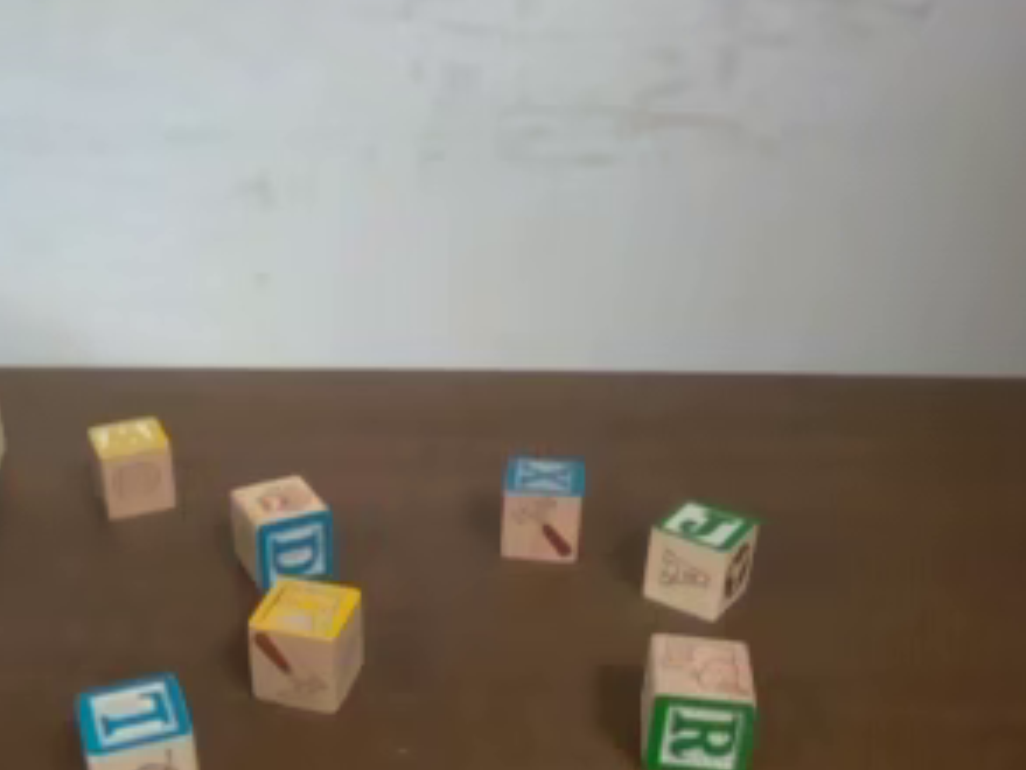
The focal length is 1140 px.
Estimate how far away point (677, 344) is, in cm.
60.8
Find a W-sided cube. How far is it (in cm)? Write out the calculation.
Location: (134, 726)
Endpoints: (89, 765), (196, 742)
Size in the image = √((196 - 89)² + (765 - 742)²) = 109 px
Real size ≈ 3.0 cm
Distance from the camera = focal length · real size / size in the image = 1140 · 3.0 / 109 = 31.4 cm
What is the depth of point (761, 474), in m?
0.51
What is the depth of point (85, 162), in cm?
57.4
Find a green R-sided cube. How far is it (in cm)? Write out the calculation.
Location: (695, 719)
Endpoints: (642, 705), (754, 705)
Size in the image = 754 - 642 = 112 px
Real size ≈ 3.2 cm
Distance from the camera = focal length · real size / size in the image = 1140 · 3.2 / 112 = 32.6 cm
